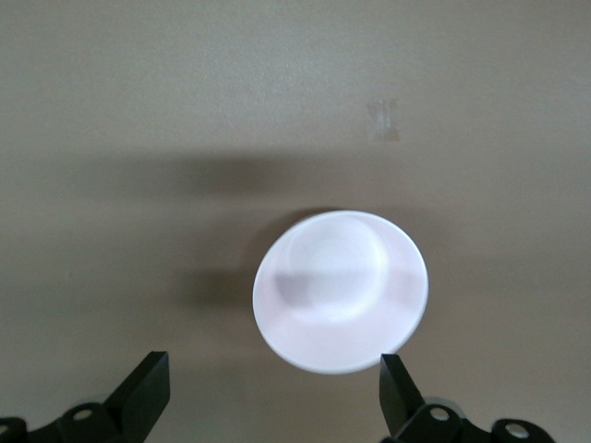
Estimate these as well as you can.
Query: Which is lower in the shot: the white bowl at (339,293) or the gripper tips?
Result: the gripper tips
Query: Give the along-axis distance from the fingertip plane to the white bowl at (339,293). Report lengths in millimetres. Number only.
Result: 119
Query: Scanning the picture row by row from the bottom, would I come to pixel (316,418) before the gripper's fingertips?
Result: yes
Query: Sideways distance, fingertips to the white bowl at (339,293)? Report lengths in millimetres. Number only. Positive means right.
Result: 42
